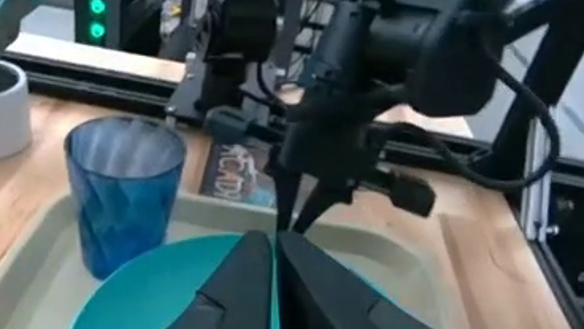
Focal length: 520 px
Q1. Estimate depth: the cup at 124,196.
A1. Approximately 37.0 cm.

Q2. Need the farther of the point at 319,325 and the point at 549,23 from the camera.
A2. The point at 549,23.

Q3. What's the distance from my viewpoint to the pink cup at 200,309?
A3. No pink cup in this image.

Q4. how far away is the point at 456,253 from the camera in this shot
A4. Approximately 53.7 cm.

